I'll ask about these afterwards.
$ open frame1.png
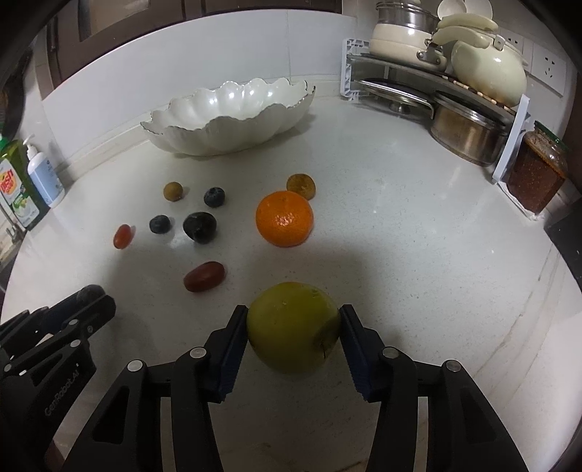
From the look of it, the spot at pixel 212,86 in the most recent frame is 36.9 centimeters from the camera.
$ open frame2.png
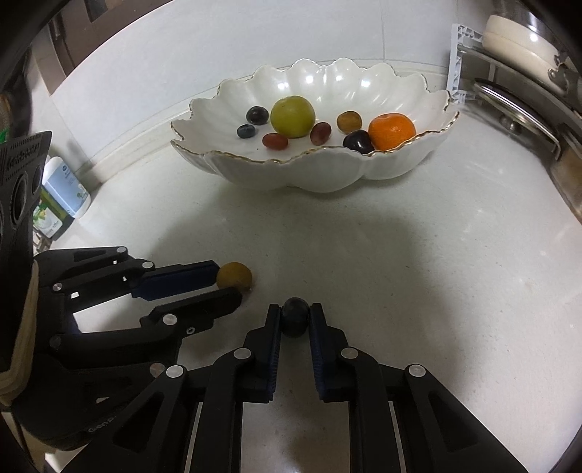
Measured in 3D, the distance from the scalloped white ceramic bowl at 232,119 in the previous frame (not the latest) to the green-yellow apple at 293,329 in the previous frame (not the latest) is 21.9 centimeters.
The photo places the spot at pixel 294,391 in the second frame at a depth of 10.7 centimeters.
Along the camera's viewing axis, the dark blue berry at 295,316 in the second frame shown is 11.1 centimeters out.
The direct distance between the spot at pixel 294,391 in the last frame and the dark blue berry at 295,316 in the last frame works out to 4.6 centimeters.
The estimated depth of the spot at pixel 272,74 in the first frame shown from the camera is 39.7 centimeters.
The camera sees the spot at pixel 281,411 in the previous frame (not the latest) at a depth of 10.6 centimeters.
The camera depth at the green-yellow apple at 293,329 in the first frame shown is 8.9 centimeters.
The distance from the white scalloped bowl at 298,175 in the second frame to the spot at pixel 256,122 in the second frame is 17.6 centimeters.
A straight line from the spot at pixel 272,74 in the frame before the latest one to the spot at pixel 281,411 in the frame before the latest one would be 57.7 centimeters long.
